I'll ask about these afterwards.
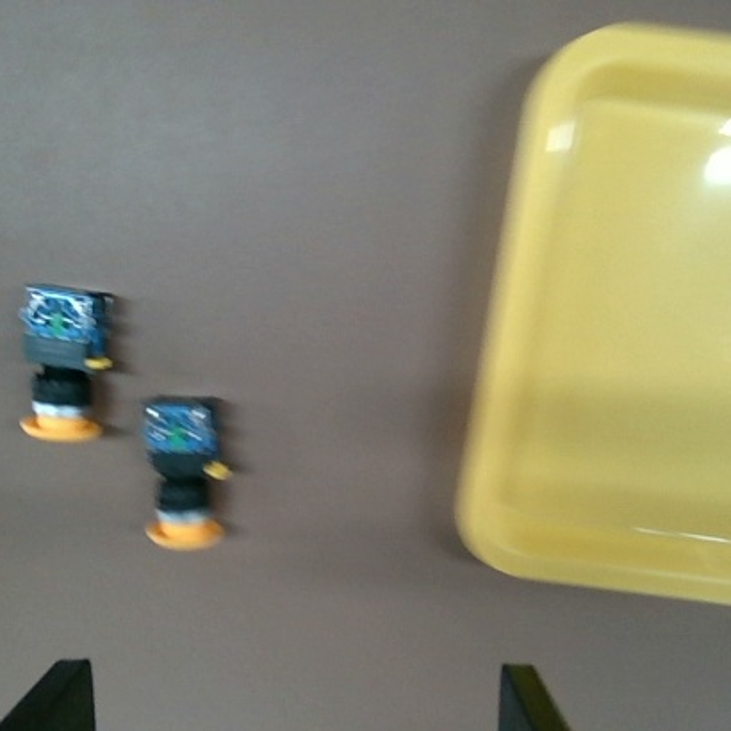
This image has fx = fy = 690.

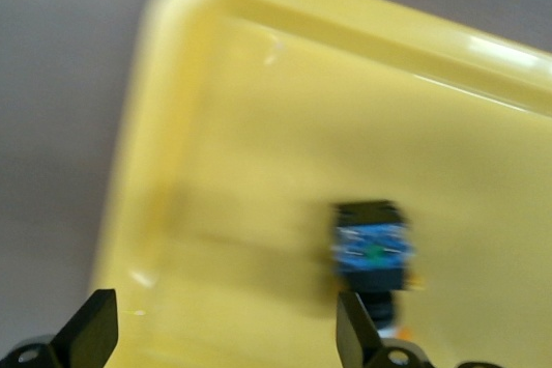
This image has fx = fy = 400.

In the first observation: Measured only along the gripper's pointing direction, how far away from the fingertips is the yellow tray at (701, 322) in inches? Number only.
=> 7.9
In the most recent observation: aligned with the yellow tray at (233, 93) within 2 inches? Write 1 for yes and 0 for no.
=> 0
